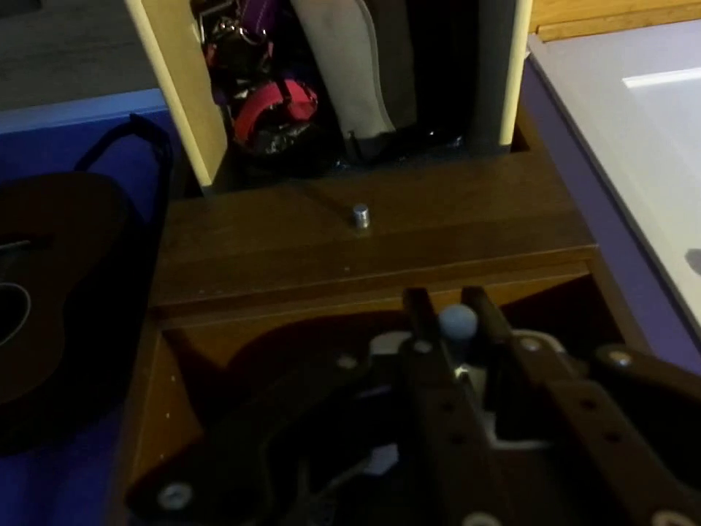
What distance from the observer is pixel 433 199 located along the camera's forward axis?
1.550 feet

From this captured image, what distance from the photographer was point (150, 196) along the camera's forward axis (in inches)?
42.63

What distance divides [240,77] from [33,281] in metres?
0.49

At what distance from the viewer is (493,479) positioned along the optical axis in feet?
0.25

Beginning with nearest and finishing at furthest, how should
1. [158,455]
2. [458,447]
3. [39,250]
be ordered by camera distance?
[458,447]
[158,455]
[39,250]

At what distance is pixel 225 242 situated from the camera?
1.501 feet

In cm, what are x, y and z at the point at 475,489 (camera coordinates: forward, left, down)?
(7.5, -1.7, 3.2)

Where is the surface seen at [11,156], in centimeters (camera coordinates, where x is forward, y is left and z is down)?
(135.4, 86.0, -27.0)

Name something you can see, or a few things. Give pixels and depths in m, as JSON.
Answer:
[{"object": "white door", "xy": [695, 147], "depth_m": 1.114}]

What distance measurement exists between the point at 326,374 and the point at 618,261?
91.4cm

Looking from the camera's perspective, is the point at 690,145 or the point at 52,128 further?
the point at 52,128

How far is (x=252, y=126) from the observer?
0.58m

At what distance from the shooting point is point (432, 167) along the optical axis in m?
0.50

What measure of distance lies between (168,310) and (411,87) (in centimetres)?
33.4

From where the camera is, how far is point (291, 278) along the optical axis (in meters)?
0.43

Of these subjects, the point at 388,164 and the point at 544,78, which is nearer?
the point at 388,164

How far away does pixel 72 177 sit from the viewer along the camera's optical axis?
0.96 meters

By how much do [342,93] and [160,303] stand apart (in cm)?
28.0
